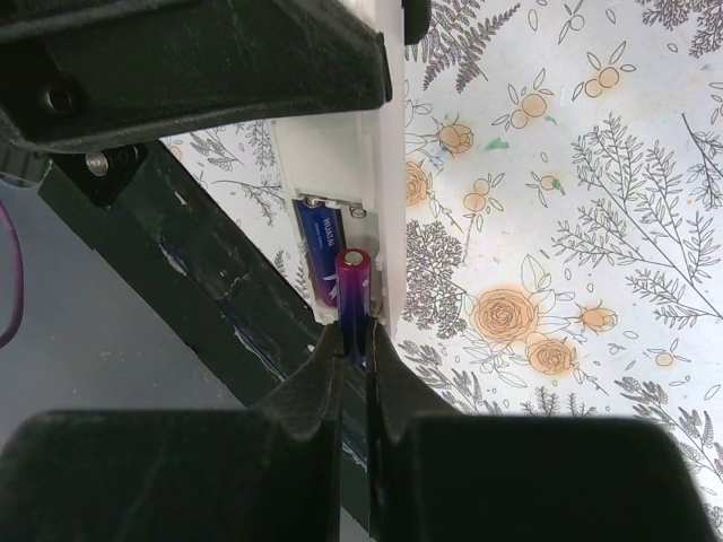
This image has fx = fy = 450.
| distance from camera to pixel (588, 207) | 24.8cm |
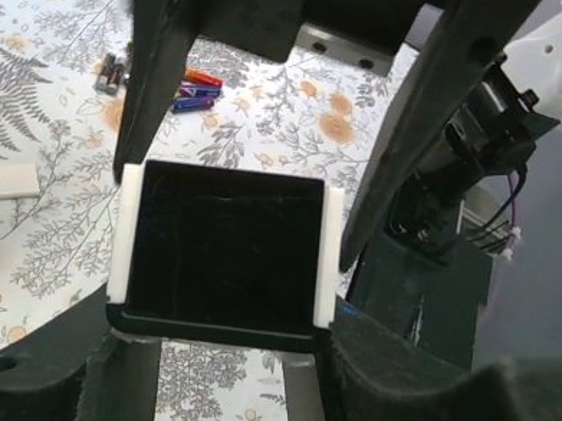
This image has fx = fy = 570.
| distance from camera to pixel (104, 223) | 41.2cm |
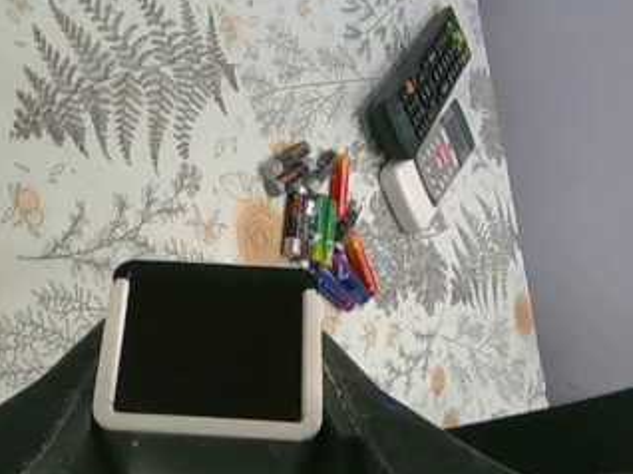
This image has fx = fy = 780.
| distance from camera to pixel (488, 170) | 70.8cm |
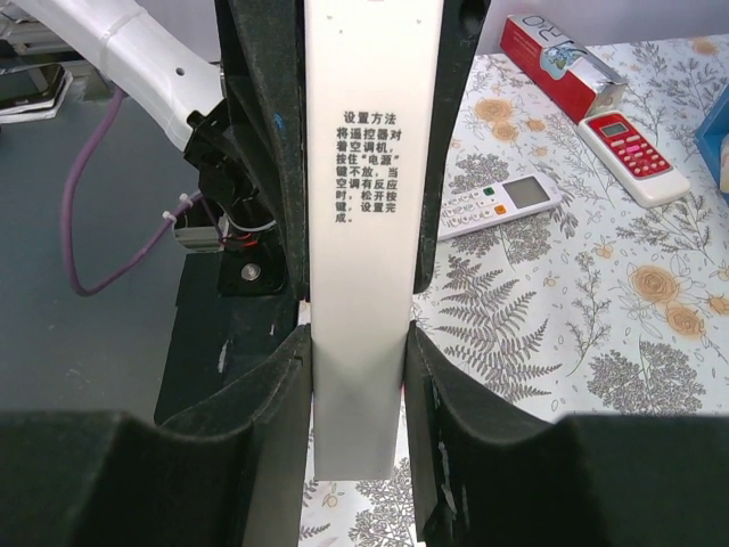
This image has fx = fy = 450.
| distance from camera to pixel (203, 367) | 41.2cm |
